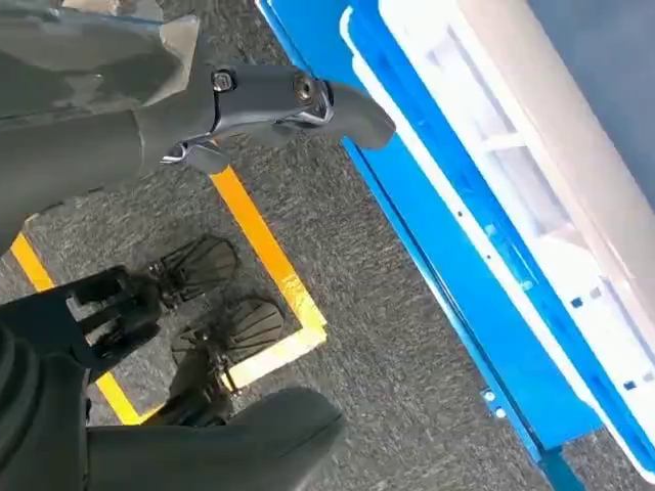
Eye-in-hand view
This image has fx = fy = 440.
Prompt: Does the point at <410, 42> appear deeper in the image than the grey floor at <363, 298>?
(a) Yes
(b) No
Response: b

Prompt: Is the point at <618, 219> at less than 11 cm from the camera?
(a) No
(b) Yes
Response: a

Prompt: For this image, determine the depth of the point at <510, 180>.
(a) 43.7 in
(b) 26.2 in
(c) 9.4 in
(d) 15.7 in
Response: c

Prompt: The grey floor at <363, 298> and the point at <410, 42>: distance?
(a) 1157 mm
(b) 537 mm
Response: b

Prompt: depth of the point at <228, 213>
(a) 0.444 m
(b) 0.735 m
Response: b

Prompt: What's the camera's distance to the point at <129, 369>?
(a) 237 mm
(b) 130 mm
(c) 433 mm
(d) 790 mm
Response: d

